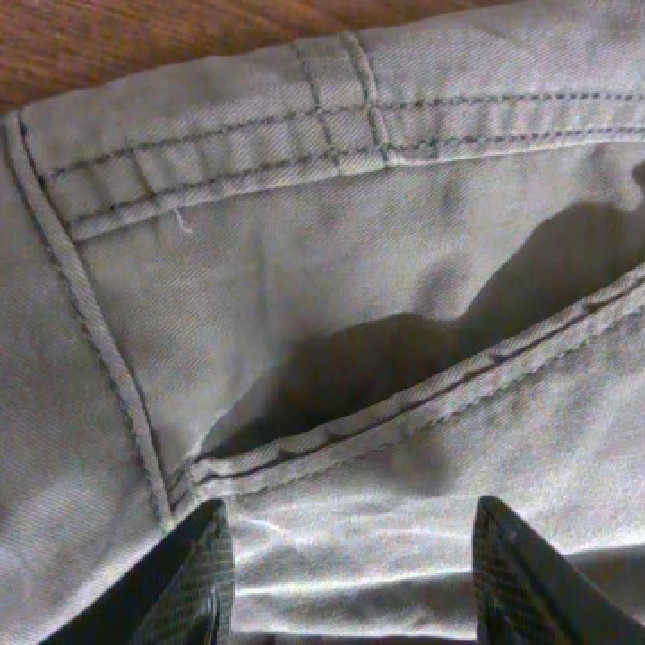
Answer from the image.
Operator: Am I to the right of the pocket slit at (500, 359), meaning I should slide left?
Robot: no
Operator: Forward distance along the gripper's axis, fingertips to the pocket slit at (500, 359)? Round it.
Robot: 2 centimeters
